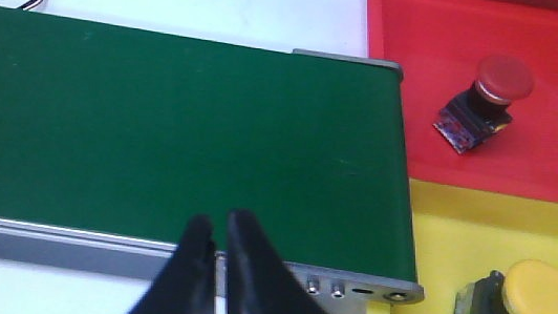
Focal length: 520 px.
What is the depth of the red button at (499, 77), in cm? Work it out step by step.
Physical size ≈ 3.8 cm
Edge pixels: (478, 77), (533, 77)
Size in the image = 533 − 478 = 55 px
Distance from the camera = focal length × physical size ÷ size in the image = 520 × 3.8 ÷ 55 = 35.9 cm
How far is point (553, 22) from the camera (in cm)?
50.4
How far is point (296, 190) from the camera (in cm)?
30.2
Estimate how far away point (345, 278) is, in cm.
27.6
